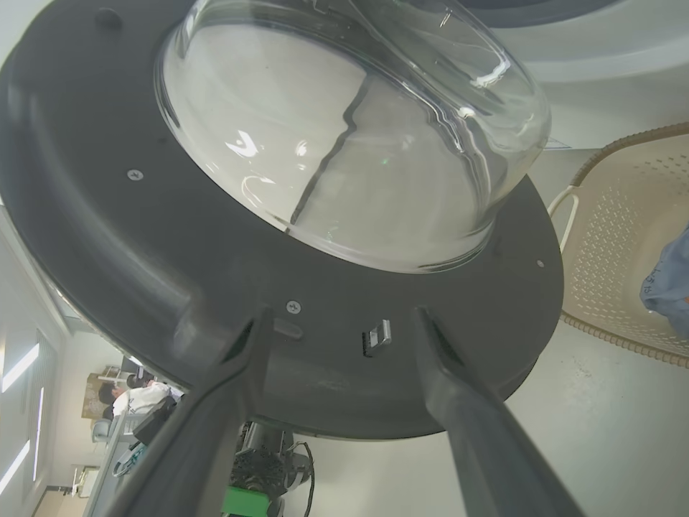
Weighing pixel (647, 71) against pixel (631, 483) for camera distance, the nearer is pixel (647, 71).
Seen from the camera, pixel (163, 253) lies at a depth of 0.159 metres.
In this image, the depth of pixel (641, 295) is roughly 0.422 metres.
A straight line from pixel (71, 58) to pixel (132, 282) would be 0.139 metres long.
Measured from the camera, pixel (237, 83) is 0.208 metres away.
The estimated depth of pixel (71, 58) from the camera is 0.194 metres.
